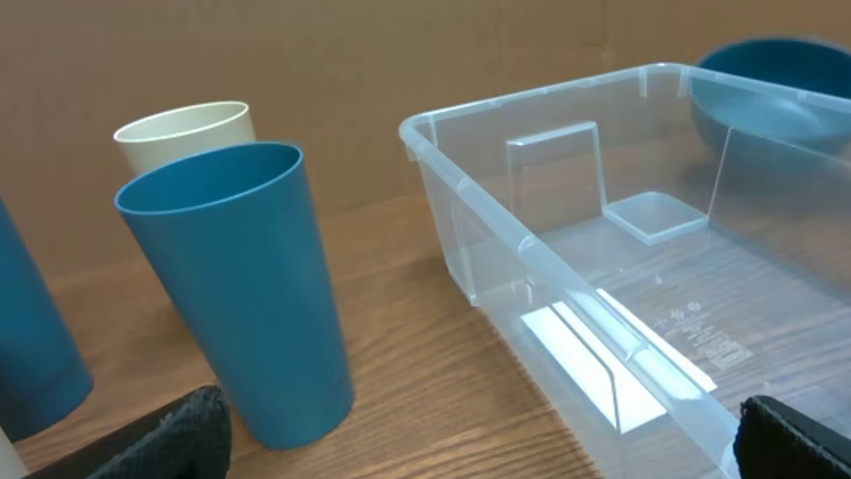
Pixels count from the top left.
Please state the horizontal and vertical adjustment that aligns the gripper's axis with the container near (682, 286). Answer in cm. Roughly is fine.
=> right: 15 centimeters / down: 14 centimeters
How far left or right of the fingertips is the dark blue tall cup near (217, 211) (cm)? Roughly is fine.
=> left: 12 centimeters
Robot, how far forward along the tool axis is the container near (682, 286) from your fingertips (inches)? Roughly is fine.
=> 11 inches
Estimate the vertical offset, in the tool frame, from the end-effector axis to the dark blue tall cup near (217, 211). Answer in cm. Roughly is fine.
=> down: 2 centimeters
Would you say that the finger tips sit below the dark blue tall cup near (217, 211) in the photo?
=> yes
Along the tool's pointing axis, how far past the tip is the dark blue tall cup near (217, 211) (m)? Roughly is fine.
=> 0.14 meters
